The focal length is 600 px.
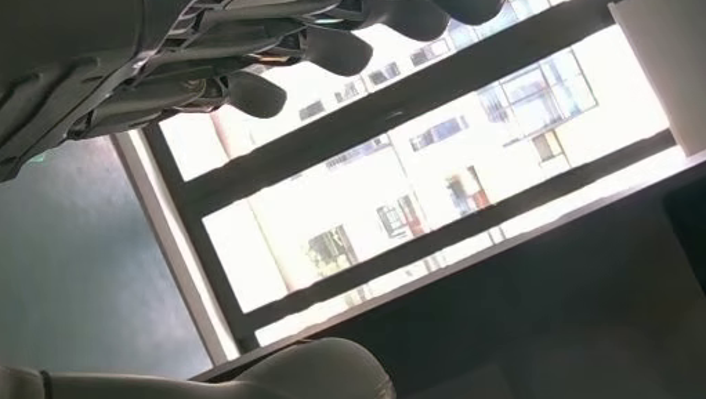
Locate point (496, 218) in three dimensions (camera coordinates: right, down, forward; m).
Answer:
(0.431, 0.059, 1.809)

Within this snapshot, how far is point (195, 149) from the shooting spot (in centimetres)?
192.3

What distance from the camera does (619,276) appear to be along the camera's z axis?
280mm

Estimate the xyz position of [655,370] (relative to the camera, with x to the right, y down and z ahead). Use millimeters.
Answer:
(140, 80, 277)

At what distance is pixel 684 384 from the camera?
27.5 centimetres

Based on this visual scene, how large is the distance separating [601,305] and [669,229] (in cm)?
4.7

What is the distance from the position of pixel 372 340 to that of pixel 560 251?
10.0 cm

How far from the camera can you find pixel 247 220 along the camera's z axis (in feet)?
6.388

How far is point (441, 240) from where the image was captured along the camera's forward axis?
1.842 meters

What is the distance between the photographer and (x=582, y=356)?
0.923 feet

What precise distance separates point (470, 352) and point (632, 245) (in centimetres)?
9.1

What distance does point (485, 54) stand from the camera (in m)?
1.784

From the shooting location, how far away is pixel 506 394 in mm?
286

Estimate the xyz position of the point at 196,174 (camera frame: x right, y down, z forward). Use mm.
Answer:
(-507, -80, 1919)

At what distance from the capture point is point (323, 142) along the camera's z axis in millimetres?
1872

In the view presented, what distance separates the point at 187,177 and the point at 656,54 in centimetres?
140.9
